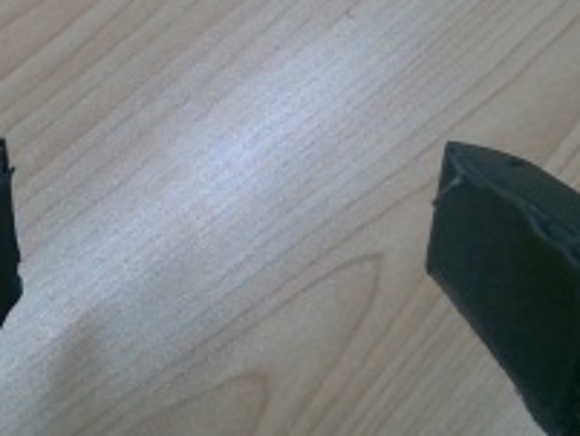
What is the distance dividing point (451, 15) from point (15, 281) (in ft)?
0.471

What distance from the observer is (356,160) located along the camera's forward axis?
0.540 ft

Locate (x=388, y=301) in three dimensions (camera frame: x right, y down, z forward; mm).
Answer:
(22, 19, 152)

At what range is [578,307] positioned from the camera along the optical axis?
82 mm

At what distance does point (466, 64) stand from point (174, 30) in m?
0.081

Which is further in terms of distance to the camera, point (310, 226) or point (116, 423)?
point (310, 226)

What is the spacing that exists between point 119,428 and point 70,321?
0.026 metres

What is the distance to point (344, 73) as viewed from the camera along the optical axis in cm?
17.4

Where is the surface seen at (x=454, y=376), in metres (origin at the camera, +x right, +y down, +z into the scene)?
(0.035, 0.035, 0.148)

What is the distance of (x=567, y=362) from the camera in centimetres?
8.5

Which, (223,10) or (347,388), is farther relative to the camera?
(223,10)

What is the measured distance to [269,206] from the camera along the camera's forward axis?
0.155 m

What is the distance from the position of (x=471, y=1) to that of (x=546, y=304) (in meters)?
0.130

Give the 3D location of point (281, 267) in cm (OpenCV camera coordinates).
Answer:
(-0.3, 1.1, 15.0)

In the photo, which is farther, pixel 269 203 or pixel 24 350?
pixel 269 203

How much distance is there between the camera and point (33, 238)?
14.1 centimetres

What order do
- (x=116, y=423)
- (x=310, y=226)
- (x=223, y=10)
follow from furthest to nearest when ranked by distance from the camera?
(x=223, y=10)
(x=310, y=226)
(x=116, y=423)

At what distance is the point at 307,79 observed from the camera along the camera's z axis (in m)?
0.171

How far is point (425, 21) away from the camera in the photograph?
0.186m

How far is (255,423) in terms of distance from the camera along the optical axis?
136mm

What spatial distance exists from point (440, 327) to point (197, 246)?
5.8 centimetres

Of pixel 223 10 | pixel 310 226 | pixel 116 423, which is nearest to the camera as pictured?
pixel 116 423

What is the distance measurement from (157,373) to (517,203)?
0.270 feet
